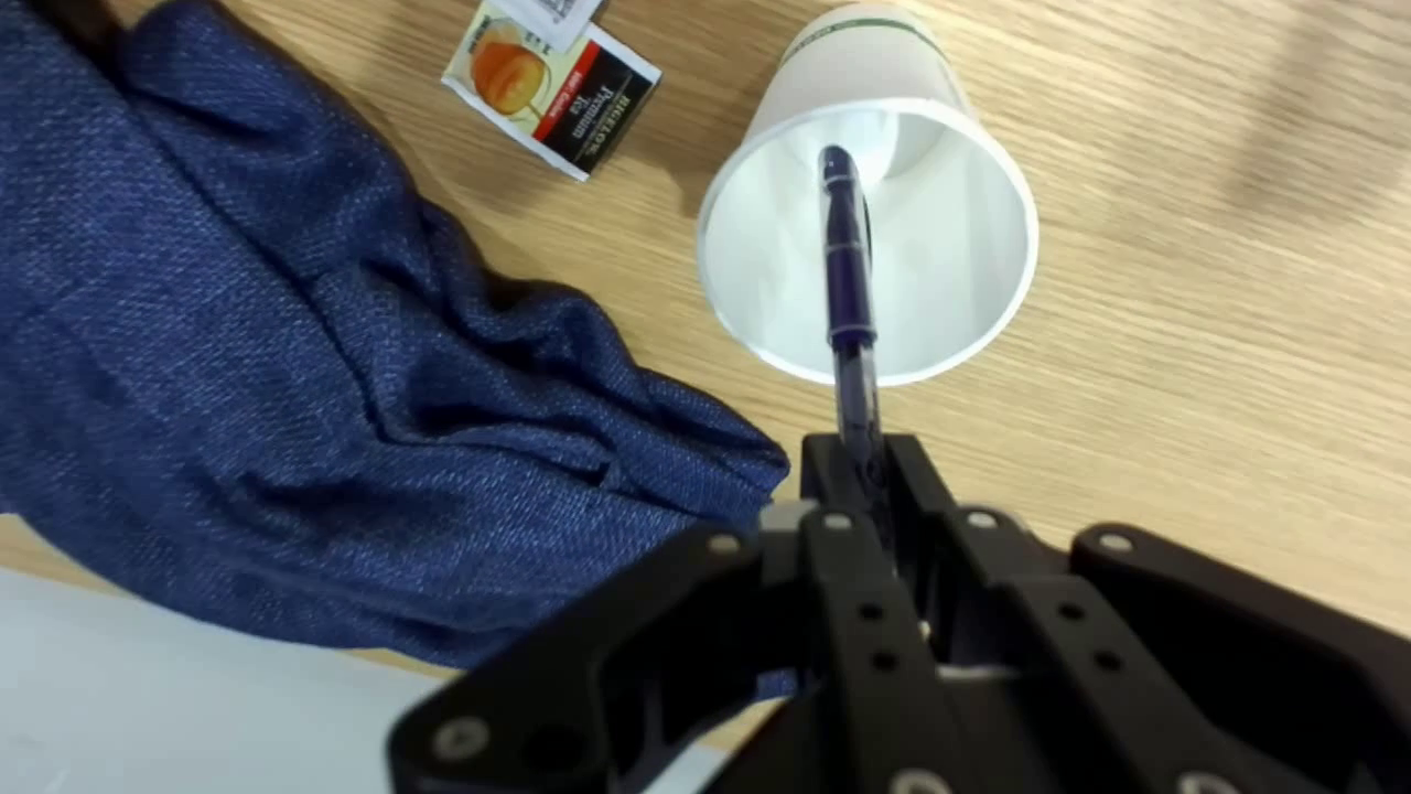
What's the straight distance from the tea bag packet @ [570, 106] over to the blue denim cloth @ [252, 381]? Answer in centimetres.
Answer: 17.2cm
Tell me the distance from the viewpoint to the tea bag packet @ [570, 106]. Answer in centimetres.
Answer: 29.4cm
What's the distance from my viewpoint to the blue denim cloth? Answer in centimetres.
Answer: 33.0cm
